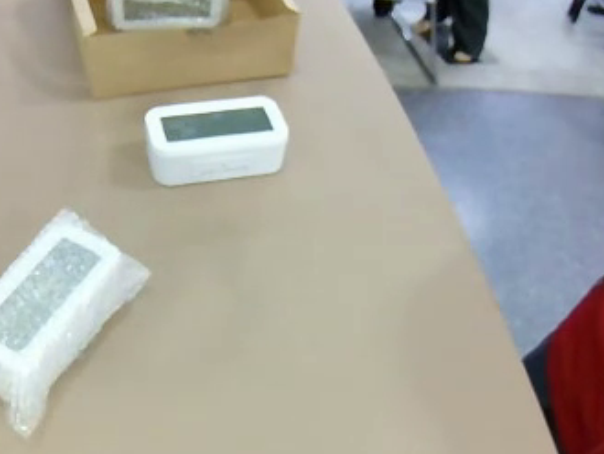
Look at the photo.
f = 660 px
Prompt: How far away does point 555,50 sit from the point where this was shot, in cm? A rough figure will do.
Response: 286 cm

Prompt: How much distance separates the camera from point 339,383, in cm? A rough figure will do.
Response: 54 cm

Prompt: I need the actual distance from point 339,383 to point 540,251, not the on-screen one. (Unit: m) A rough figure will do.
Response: 1.63 m

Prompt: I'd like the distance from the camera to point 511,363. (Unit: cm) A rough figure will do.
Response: 58 cm

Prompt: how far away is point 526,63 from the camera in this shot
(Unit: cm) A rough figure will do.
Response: 271 cm

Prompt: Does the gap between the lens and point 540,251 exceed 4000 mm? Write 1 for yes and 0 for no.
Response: 0

